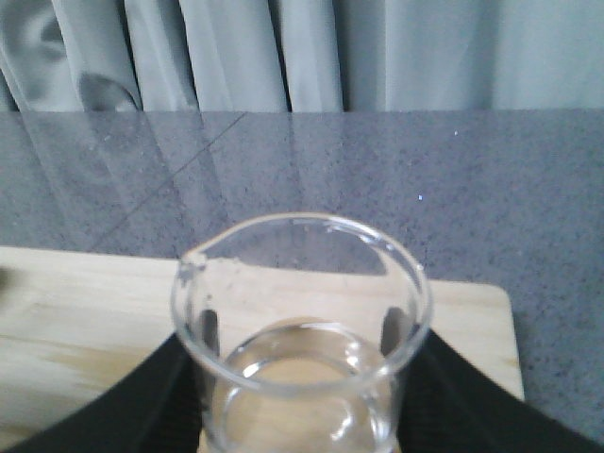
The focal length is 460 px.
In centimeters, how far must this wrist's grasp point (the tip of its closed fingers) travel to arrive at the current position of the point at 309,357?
0.6

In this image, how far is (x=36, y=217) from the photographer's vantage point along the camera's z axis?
15.00 inches

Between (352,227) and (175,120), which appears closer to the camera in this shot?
(352,227)

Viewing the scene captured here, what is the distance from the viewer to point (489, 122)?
1.496ft

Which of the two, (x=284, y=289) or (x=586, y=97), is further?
(x=586, y=97)

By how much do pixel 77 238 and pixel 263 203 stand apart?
141mm

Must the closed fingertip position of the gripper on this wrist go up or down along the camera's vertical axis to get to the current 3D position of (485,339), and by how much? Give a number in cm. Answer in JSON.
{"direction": "down", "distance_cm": 2.1}

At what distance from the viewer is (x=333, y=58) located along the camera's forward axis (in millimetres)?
503

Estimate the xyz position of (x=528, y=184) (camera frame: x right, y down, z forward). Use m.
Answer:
(0.166, -0.024, 0.346)

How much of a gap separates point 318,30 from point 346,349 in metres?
0.433

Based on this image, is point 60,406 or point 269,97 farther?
point 269,97

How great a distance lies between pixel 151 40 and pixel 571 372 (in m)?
0.539

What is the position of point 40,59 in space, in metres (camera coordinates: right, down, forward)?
(-0.358, -0.211, 0.628)

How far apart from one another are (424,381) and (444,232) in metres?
0.227

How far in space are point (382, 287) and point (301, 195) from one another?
10.23 inches

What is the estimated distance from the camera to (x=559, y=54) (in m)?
0.450

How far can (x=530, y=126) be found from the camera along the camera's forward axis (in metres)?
0.436

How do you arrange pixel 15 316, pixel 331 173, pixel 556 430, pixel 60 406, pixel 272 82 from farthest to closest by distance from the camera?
pixel 272 82 → pixel 331 173 → pixel 15 316 → pixel 60 406 → pixel 556 430

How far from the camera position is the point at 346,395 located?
0.275 ft

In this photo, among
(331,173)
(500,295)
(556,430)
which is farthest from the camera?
(331,173)

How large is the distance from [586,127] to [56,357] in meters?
0.447

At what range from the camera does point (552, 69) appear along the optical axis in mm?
459

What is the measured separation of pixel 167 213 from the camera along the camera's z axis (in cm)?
36.6

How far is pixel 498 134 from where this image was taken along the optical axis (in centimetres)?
43.0

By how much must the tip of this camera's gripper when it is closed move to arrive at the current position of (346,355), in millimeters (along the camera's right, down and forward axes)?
(10, 4, 3)

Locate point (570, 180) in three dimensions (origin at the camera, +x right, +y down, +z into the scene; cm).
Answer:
(19.5, -2.6, 34.4)

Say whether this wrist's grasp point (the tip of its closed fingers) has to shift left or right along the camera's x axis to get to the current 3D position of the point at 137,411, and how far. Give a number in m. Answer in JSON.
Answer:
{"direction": "left", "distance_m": 0.027}
